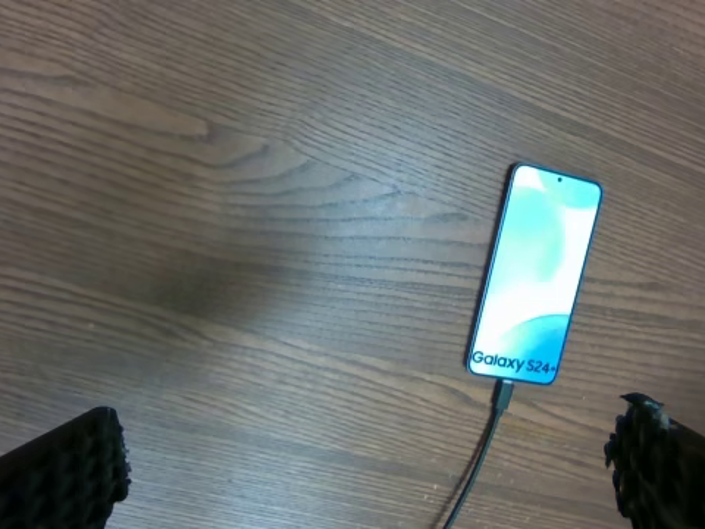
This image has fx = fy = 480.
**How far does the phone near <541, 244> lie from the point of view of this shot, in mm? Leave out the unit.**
345

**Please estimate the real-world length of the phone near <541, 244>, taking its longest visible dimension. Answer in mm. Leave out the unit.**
155

